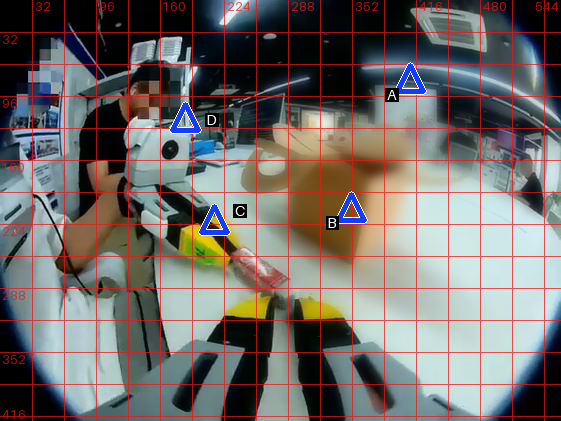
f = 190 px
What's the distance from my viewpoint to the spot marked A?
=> 2.93 meters
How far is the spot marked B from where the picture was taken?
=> 0.14 meters
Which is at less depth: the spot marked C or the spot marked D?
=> The spot marked C
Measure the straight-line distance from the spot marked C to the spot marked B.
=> 0.13 meters
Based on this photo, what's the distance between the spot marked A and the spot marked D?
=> 5.11 meters
